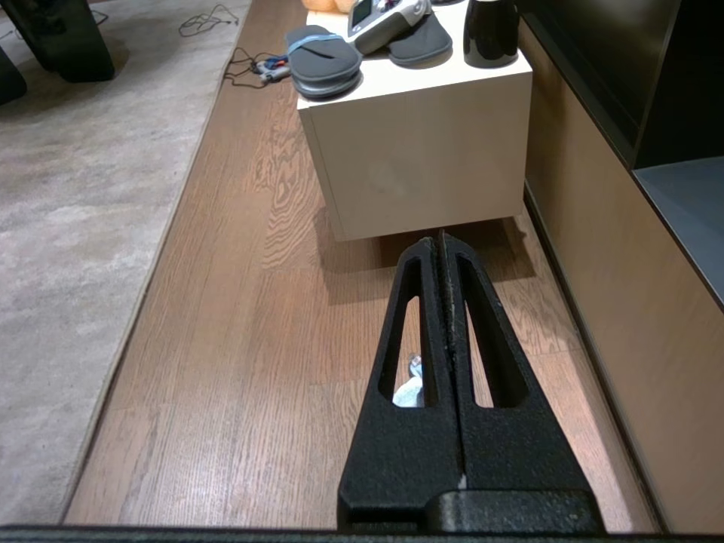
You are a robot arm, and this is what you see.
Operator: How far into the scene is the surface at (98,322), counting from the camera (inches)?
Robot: 43.2 in
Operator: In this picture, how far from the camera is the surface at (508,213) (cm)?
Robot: 96.0 cm
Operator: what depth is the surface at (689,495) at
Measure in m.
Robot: 0.543 m
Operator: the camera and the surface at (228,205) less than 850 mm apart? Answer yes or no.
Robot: no
